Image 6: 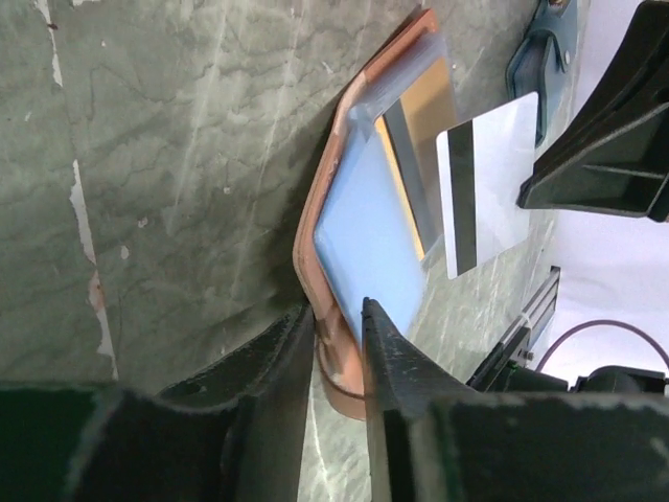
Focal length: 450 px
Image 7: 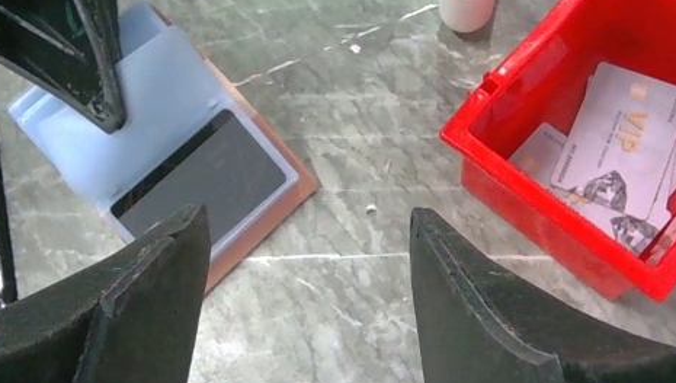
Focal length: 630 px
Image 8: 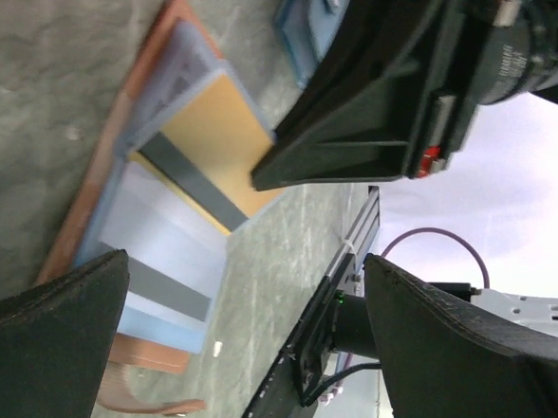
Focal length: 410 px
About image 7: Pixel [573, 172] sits 359 millimeters from the camera.
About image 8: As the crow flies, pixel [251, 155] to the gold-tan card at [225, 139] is 20 millimeters.
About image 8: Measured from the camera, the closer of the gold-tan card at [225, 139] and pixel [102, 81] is pixel [102, 81].
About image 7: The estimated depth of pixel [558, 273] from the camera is 348 millimeters.
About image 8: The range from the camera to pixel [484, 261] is 664 millimeters.
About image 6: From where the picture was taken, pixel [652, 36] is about 216 millimeters away.
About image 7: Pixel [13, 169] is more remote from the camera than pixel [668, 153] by 71 millimeters.
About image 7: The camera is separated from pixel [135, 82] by 313 millimeters.
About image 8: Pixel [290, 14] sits 294 millimeters from the camera.
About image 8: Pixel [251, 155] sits 204 millimeters from the camera.
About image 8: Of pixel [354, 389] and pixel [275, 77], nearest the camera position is pixel [275, 77].
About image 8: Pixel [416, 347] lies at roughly 100 millimeters from the camera.
